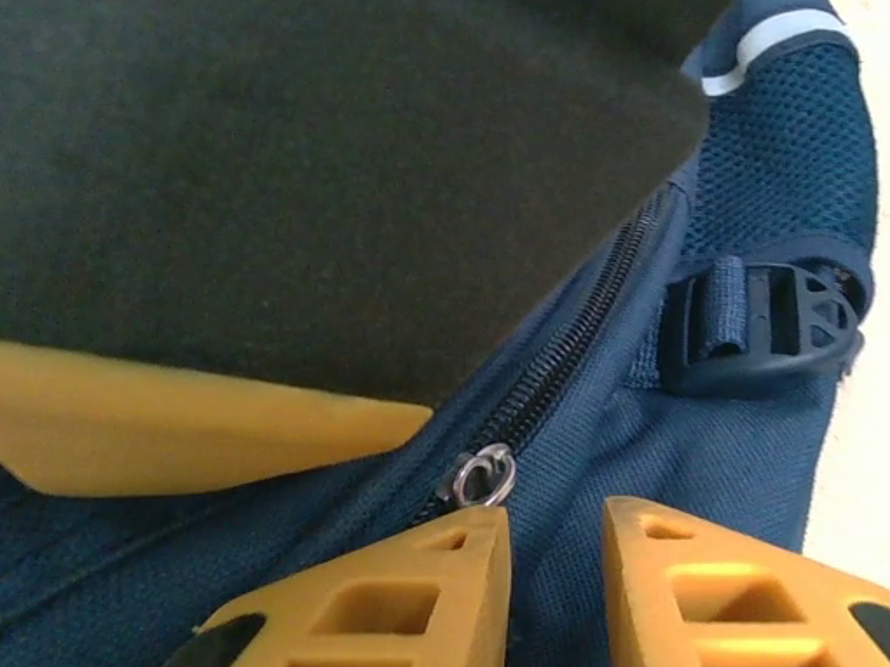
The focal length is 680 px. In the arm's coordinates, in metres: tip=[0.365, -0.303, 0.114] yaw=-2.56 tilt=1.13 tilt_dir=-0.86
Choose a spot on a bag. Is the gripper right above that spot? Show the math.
Bag: at (669, 379)
Where the gripper would land: (550, 528)
Error right in the picture ≈ 0.016 m
Error up in the picture ≈ 0.037 m
Picture right, in the arm's axes = (cos(yaw), sin(yaw)) = (cos(-2.56), sin(-2.56)) = (-0.836, -0.549)
Picture up, in the arm's axes = (-sin(yaw), cos(yaw)) = (0.549, -0.836)
Move = error right × picture right + error up × picture up = 0.016 × (-0.836, -0.549) + 0.037 × (0.549, -0.836) = (0.007, -0.040) m
Target = tip + move = (0.365, -0.303) + (0.007, -0.040) = (0.372, -0.343) m
Length of the move = √(0.007² + (-0.040)²) = 0.041 m
Lined up (within 0.02 m)? 0.041 ≥ 0.02, so no
